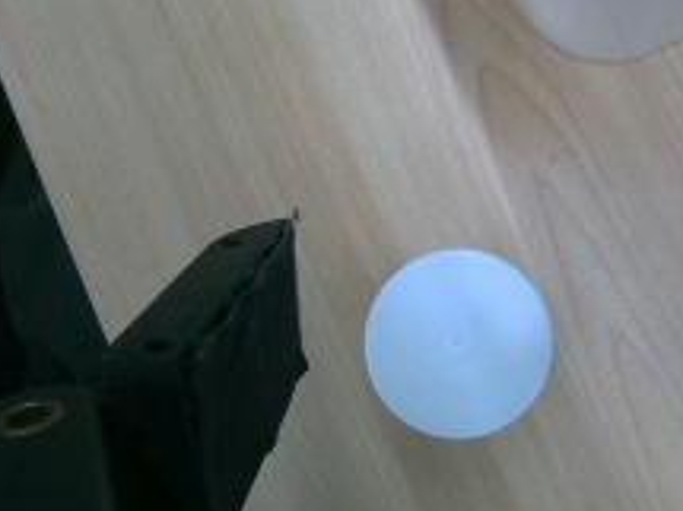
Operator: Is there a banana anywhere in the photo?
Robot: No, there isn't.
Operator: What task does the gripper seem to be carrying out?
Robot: Reaching for a round object
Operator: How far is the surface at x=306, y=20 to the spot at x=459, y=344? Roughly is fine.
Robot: 0.12 metres
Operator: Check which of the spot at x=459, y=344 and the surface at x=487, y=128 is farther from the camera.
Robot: The surface at x=487, y=128
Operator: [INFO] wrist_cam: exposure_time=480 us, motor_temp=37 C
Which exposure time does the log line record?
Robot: The log line records an exposure time of 480 us.
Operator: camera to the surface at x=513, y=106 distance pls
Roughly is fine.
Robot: 0.20 metres
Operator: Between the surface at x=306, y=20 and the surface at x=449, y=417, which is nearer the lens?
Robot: The surface at x=449, y=417
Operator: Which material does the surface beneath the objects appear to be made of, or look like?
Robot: Wood
